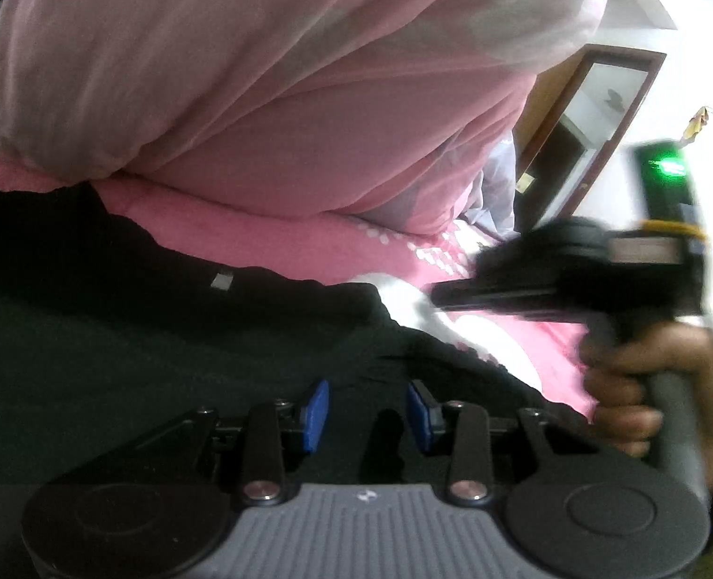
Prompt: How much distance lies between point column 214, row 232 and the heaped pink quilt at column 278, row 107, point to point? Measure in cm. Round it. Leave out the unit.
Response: 9

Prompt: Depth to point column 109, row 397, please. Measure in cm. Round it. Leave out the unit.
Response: 10

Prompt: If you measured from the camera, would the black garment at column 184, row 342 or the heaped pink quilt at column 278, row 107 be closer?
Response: black garment

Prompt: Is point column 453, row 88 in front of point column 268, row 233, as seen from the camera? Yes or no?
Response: Yes

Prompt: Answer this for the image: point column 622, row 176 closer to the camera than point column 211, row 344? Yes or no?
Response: No

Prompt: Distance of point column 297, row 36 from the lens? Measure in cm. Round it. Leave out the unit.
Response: 12

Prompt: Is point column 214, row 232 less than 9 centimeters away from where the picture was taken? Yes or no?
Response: No

